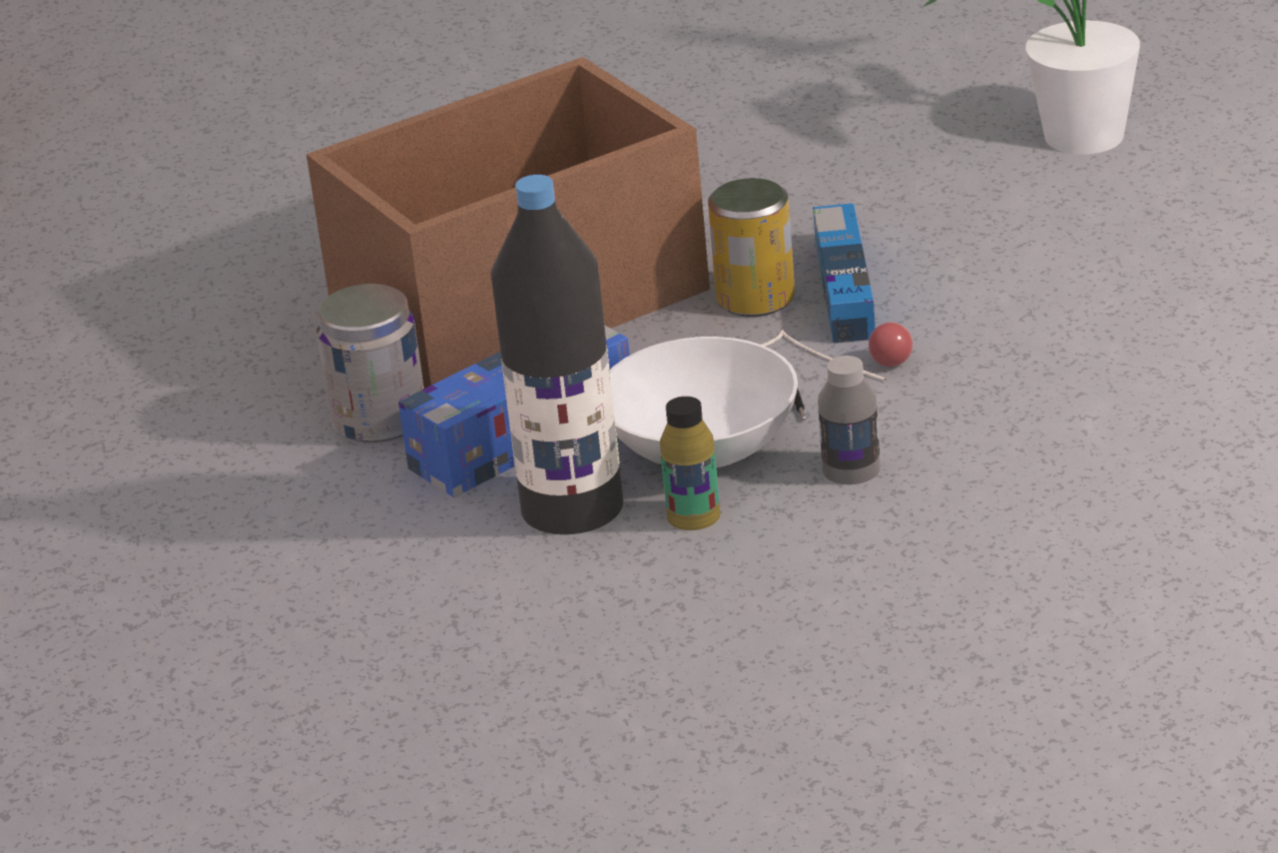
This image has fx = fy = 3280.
| camera-to-box at (844, 273) distance (meters) | 3.00 |
| measured depth of the bowl at (710, 373) (meters) | 2.90 |
| the bottle at (848, 424) camera depth (meters) | 2.75 |
| estimated 3D distance, the bowl at (710, 373) to the jar at (367, 360) (meters) | 0.30 |
| deeper of the point at (203, 674) and the point at (696, 209) | point at (696, 209) |
| the jar at (367, 360) depth (meters) | 2.85 |
